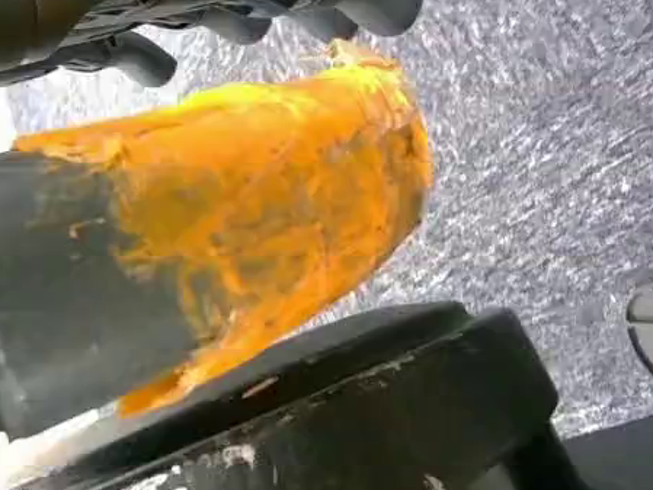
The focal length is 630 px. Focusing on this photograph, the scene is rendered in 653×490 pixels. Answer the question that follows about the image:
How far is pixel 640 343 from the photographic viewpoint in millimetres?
448

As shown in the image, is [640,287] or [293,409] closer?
[293,409]

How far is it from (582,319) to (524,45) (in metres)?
0.205

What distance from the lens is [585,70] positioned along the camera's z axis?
453 millimetres

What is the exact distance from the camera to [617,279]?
1.511ft

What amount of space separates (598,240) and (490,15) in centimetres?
18.6

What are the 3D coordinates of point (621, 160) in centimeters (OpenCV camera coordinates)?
(20.0, -5.9, 44.8)

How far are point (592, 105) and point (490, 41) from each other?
0.091 metres

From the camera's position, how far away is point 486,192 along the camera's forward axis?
50.9 centimetres

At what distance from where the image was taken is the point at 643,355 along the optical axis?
0.449 meters

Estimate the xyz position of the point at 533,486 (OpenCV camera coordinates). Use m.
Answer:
(0.026, 0.030, 0.084)

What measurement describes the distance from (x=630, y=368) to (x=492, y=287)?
109mm

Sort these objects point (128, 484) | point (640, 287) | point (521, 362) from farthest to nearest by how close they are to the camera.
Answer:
point (640, 287) → point (521, 362) → point (128, 484)

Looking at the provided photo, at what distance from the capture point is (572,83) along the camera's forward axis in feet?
1.506

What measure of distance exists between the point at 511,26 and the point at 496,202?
134 mm

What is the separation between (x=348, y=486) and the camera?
0.067 metres

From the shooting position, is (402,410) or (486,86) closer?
(402,410)

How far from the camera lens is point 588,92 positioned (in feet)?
1.489

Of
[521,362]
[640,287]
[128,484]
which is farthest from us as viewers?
[640,287]

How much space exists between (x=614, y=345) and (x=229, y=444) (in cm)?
45.5

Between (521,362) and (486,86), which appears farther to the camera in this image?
(486,86)

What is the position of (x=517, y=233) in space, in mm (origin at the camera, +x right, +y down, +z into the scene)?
(144, -10, 499)

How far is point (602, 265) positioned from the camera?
466mm
